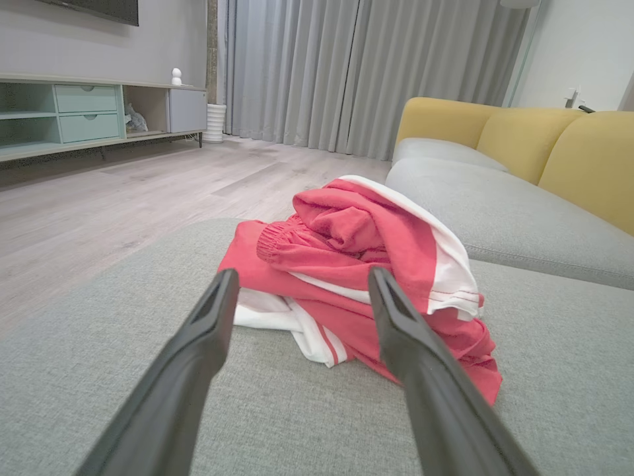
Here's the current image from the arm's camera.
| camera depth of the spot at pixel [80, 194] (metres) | 1.48 |
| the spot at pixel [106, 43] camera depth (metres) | 2.09 |
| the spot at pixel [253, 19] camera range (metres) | 3.39 |
